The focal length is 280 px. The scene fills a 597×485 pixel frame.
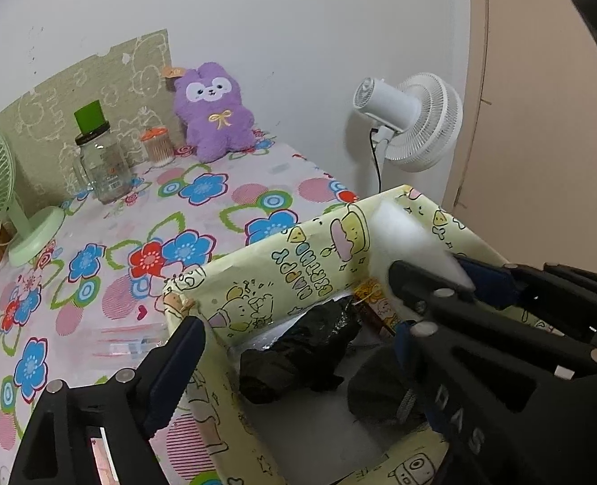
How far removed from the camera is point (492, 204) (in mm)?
962

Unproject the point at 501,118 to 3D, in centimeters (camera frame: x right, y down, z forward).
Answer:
(76.5, -46.9, 75.2)

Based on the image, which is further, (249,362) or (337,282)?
(337,282)

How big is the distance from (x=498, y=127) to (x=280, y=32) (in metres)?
0.85

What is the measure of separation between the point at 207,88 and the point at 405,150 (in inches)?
19.02

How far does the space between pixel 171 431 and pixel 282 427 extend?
0.09 m

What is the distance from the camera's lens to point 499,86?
2.263 ft

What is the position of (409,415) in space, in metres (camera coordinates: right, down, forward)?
(0.068, 0.107, 0.136)

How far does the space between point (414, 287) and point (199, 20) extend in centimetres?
62.8

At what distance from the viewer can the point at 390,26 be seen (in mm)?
600

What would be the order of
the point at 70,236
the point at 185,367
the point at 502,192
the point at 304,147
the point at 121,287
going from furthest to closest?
the point at 502,192 > the point at 304,147 > the point at 70,236 > the point at 121,287 > the point at 185,367

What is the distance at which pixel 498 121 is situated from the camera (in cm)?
77.1

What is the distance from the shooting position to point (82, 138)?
13.16 inches

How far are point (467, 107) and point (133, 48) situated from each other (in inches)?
45.25

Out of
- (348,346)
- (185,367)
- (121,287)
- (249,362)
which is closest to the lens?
(185,367)

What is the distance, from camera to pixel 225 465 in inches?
3.09

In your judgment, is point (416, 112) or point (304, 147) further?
point (304, 147)

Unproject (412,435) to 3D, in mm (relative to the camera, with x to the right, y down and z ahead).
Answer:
(74, 125, 135)

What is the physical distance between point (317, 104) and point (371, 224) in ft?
1.96

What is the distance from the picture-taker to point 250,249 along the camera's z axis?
0.17 m

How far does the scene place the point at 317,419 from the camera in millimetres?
166

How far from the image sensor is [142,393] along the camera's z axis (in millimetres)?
62

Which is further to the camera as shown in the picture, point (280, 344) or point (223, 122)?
point (223, 122)
